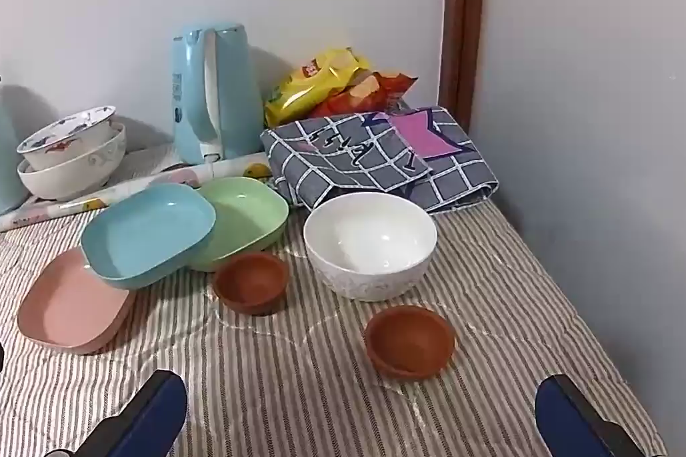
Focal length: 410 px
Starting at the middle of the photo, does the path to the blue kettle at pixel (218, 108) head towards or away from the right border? Away from.
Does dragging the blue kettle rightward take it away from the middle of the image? No.
